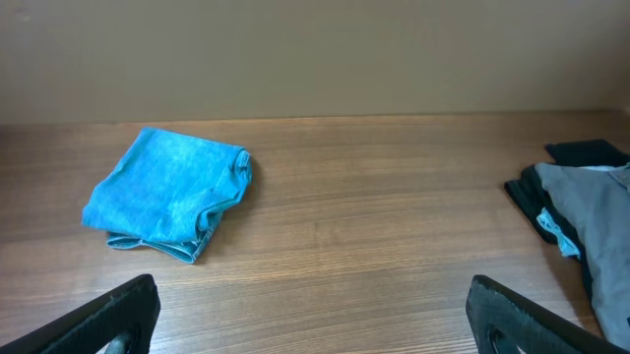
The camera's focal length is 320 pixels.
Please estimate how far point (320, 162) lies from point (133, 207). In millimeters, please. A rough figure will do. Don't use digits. three hundred fifty-eight millimetres
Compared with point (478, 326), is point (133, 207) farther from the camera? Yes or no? yes
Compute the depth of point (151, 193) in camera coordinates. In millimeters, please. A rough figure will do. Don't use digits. five hundred forty-four millimetres
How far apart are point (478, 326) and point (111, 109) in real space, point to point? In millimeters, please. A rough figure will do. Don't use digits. seven hundred sixty-five millimetres
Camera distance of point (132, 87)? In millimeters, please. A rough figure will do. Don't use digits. six hundred twenty-three millimetres
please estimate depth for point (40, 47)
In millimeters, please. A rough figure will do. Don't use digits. five hundred thirty-four millimetres
